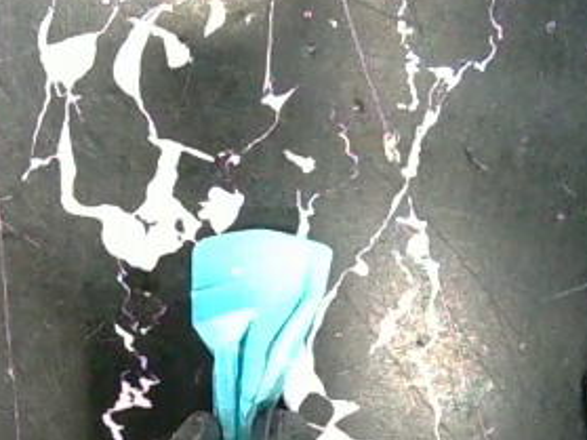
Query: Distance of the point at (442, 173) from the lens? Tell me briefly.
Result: 141 millimetres from the camera.
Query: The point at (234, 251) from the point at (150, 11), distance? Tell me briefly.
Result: Looks like 40 millimetres.
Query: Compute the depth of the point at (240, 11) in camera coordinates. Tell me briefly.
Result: Depth: 135 millimetres.
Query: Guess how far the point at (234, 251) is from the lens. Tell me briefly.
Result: 140 millimetres from the camera.
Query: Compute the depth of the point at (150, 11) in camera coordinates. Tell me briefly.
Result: Roughly 135 millimetres from the viewpoint.
